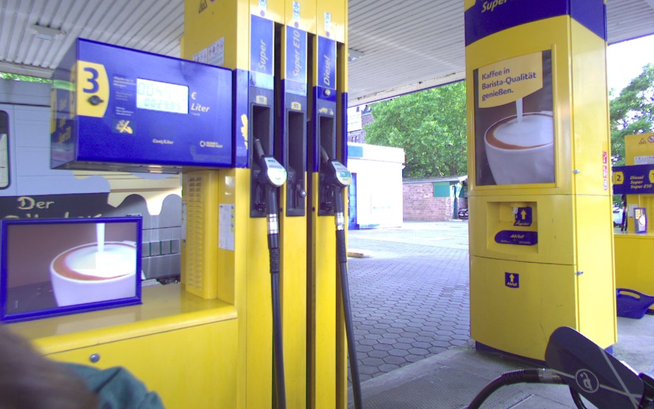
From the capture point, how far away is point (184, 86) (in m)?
1.35

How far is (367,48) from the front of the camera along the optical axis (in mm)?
1781

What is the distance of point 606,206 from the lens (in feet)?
12.1

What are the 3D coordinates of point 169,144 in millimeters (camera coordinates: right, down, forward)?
(-458, -169, 1246)

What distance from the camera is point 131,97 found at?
1.20 metres

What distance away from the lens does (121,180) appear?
4892mm

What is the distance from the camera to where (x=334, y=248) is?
11.1m

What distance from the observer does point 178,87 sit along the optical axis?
1.34 m

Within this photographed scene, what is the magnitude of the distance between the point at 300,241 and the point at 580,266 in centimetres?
655

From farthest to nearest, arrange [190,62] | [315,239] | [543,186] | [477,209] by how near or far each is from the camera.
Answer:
[315,239], [477,209], [543,186], [190,62]

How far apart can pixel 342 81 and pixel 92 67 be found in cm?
104

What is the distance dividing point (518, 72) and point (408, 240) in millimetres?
13821

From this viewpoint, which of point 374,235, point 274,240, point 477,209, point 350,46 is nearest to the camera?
point 350,46

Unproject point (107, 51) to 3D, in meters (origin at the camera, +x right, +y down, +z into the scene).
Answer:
(-0.69, -0.46, 1.33)

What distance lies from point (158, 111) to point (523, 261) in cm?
1125

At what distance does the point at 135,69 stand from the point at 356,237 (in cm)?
1736

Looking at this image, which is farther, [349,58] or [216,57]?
[349,58]

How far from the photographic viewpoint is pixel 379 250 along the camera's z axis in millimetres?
13054

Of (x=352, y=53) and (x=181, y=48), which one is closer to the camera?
(x=181, y=48)

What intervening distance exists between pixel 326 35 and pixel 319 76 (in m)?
0.26

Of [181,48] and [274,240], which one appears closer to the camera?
[181,48]

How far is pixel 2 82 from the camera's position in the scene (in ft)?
14.3

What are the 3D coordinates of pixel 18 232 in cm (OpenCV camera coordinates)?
(-311, 28, 433)
